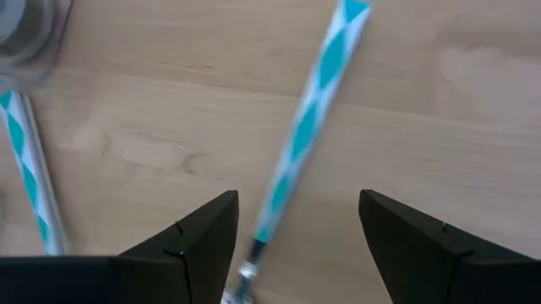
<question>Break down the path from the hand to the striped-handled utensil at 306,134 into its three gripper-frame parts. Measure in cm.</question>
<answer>0.5 cm to the right, 1.9 cm up and 2.6 cm forward.</answer>
